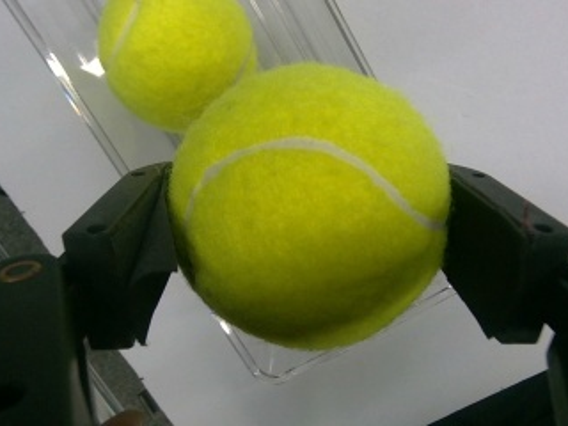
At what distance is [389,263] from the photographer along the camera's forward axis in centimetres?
8.2

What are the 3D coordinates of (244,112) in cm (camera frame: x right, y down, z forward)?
(-0.9, -2.3, 8.6)

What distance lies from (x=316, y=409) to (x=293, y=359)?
0.039 metres

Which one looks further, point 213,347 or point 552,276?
point 213,347

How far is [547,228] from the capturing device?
7.7 centimetres

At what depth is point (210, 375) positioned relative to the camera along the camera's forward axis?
241 millimetres

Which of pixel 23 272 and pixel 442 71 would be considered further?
pixel 442 71

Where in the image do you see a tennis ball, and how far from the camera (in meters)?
(309,203), 0.077 meters

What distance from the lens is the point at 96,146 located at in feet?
0.698

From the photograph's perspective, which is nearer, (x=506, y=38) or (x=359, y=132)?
(x=359, y=132)

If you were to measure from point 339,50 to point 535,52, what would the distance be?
0.338 feet

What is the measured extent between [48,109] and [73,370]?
20.0cm

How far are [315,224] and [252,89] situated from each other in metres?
0.037

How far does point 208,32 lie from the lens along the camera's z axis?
14.2cm

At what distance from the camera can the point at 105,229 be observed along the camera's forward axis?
0.072 meters

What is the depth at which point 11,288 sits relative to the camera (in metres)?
0.066

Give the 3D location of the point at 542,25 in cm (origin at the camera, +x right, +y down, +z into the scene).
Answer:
(13.4, -9.8, 19.8)

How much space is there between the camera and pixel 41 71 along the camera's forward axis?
20.4 centimetres
